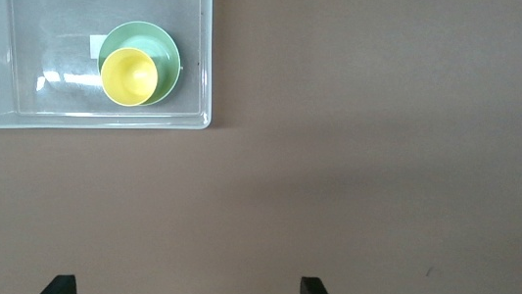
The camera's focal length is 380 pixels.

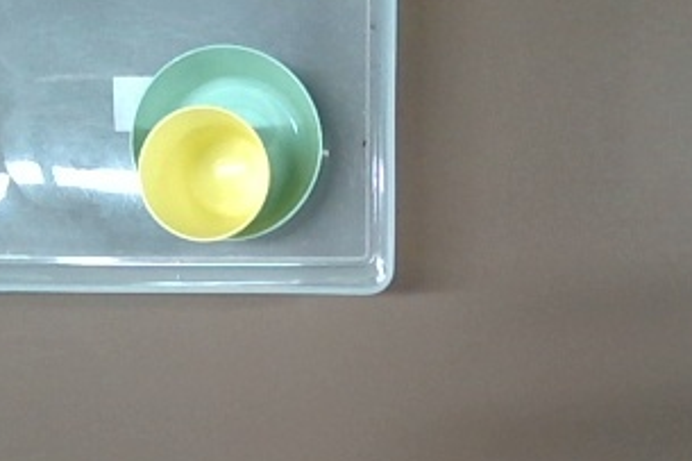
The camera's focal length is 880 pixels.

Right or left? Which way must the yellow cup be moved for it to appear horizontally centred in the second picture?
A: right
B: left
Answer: A: right
